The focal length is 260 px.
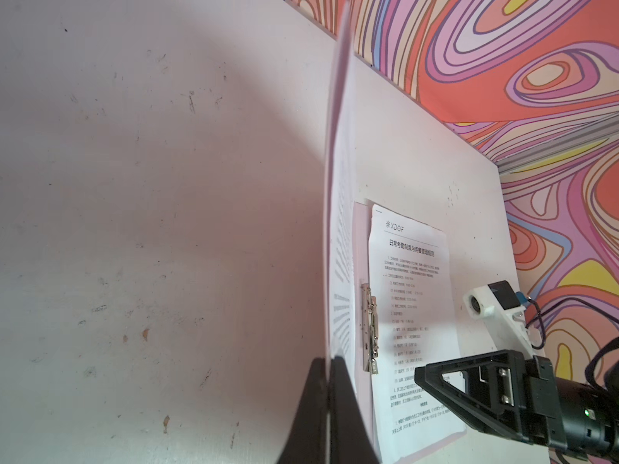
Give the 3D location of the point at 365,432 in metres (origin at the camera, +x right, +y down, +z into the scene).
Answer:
(0.014, 0.046, 0.064)

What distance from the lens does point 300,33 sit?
0.369m

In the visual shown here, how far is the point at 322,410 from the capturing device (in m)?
0.070

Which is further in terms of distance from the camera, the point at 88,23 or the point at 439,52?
the point at 439,52

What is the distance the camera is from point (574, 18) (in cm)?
40.2

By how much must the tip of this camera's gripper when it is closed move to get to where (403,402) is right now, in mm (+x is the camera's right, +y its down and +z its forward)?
(122, 162, 245)

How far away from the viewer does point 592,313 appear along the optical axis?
570mm

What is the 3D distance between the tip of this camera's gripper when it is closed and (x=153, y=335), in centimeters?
17.0

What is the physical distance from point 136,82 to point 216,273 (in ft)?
0.570

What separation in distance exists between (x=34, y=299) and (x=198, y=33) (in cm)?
26.6

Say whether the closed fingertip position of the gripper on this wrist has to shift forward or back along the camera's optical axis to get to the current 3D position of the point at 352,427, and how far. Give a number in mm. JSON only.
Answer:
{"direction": "back", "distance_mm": 30}

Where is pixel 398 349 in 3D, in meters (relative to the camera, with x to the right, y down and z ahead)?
(0.124, 0.151, 0.354)

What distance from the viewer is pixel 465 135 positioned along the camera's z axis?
0.671 m

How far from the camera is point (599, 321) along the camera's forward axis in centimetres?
55.8

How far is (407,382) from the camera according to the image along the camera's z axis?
0.351 metres

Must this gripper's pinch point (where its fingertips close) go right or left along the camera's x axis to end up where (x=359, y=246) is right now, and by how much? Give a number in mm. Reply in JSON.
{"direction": "right", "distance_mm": 66}

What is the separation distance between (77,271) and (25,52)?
15.6 centimetres

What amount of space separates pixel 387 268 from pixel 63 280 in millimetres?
340

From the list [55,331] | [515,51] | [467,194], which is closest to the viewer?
[55,331]

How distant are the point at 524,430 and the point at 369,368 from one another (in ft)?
0.497

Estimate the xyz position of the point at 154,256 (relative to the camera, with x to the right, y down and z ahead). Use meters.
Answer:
(-0.125, 0.019, 0.218)

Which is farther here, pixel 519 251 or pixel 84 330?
pixel 519 251

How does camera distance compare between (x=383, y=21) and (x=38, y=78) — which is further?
(x=383, y=21)

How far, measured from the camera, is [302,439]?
6.2 cm

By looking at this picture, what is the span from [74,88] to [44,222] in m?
0.102

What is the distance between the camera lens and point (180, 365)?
0.701 feet

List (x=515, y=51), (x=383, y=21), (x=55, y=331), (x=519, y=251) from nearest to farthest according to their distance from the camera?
(x=55, y=331) < (x=383, y=21) < (x=515, y=51) < (x=519, y=251)
